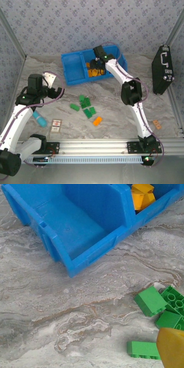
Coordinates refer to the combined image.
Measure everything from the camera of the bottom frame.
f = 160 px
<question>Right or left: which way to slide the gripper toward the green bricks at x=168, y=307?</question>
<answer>Right, judging by the image.</answer>
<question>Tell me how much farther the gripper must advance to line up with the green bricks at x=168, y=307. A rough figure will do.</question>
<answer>Something like 16 centimeters.</answer>
